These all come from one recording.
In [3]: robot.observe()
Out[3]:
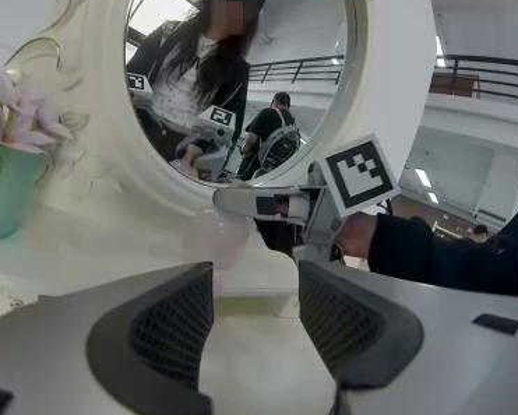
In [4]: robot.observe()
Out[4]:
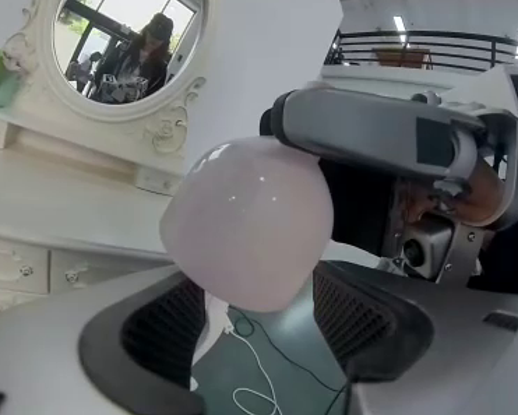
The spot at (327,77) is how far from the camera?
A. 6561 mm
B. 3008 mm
B
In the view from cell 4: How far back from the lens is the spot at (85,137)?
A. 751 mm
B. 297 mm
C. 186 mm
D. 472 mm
D
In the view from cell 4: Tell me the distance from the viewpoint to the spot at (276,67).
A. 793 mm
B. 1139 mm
A
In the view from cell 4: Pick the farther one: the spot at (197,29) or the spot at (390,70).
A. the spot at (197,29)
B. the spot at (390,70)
B
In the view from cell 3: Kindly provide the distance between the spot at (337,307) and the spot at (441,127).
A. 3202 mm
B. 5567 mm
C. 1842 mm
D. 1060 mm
A
